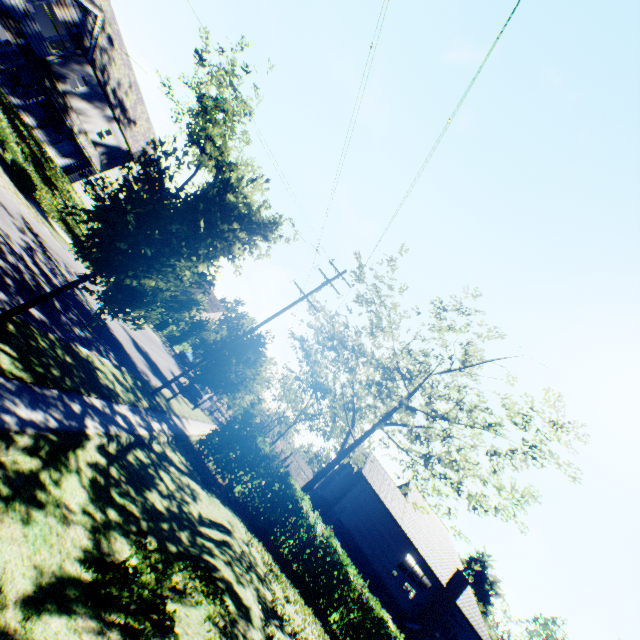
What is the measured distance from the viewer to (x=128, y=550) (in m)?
5.74

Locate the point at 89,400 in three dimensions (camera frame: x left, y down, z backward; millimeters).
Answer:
(5886, 2056, -8172)

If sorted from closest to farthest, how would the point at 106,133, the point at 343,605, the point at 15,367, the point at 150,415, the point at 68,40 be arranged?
the point at 15,367 → the point at 150,415 → the point at 343,605 → the point at 68,40 → the point at 106,133

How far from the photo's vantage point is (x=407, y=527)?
1016 inches

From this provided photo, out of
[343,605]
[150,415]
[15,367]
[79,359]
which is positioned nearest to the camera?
[15,367]

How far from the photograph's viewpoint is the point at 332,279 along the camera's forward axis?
18.5 m

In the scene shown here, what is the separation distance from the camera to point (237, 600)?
7504 millimetres

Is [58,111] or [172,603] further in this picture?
[58,111]

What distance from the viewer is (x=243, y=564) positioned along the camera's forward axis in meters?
9.78

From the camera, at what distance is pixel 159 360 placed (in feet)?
82.1

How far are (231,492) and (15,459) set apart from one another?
13539mm

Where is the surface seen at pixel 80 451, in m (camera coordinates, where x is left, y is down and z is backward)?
(4.87, 2.67, -6.51)

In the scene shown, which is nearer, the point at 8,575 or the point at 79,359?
the point at 8,575

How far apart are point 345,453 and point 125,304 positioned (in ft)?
49.4

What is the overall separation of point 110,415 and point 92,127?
34038 millimetres

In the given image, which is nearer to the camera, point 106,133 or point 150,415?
point 150,415

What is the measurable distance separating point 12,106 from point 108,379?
28230 millimetres

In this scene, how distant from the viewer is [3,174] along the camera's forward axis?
50.4ft

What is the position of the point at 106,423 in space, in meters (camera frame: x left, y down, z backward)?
(5.50, 2.67, -8.25)

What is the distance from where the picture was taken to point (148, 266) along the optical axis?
7.49m

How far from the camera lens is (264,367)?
86.0 ft

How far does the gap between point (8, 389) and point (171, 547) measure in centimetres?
470

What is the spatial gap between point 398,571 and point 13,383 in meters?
46.4
